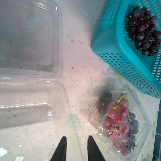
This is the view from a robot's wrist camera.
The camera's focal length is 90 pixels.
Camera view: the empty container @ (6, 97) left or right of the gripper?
Left.
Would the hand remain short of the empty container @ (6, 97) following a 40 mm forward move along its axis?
Yes.
